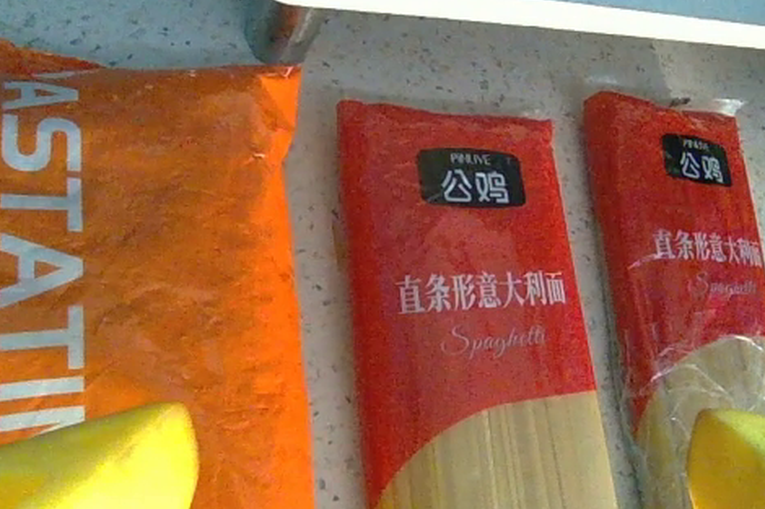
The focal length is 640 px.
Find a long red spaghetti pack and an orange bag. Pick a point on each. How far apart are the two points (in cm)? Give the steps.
Long red spaghetti pack: at (490, 501), depth: about 18.5 cm
Orange bag: at (100, 233), depth: about 13.9 cm
Gap in the image plane: about 12.1 cm
Depth gap = 18.5 - 13.9 = 4.6 cm
Distance = sqrt(gap in the image plane^2 + depth gap^2) = sqrt(12.1^2 + 4.6^2) = 12.9 cm
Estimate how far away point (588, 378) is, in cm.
21.5
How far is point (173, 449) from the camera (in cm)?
8.7
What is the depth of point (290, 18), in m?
0.21
